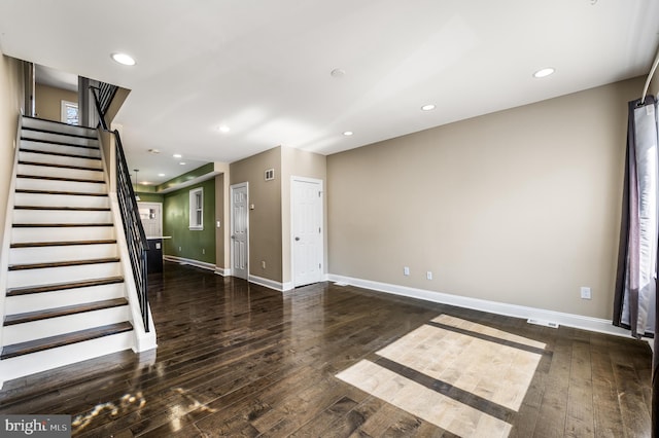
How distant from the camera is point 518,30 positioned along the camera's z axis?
210 cm

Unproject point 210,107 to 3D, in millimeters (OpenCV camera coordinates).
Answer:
(-1437, -1350, 3395)

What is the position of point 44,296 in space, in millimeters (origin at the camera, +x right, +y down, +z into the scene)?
(-2646, 723, 2611)

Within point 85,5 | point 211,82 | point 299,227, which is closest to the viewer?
point 85,5

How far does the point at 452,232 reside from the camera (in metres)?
4.09

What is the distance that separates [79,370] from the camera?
7.63 feet

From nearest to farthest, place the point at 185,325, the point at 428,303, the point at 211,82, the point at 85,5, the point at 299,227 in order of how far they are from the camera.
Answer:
1. the point at 85,5
2. the point at 211,82
3. the point at 185,325
4. the point at 428,303
5. the point at 299,227

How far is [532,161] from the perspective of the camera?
3.40m

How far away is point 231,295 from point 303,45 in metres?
3.97

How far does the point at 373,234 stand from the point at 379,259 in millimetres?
457

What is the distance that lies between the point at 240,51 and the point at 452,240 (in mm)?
3517

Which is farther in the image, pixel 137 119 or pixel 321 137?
pixel 321 137

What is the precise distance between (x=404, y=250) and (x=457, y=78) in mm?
2678

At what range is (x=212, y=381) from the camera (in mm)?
2176

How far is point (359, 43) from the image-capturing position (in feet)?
7.31

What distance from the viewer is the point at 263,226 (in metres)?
5.53

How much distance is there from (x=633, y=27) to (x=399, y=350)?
317 centimetres

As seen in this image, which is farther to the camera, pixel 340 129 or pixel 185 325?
pixel 340 129

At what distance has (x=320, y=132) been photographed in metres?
4.38

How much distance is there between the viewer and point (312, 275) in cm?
563

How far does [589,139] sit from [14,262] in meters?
6.08

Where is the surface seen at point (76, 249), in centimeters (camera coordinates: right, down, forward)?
(-278, 33, 309)

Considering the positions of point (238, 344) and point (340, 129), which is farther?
point (340, 129)
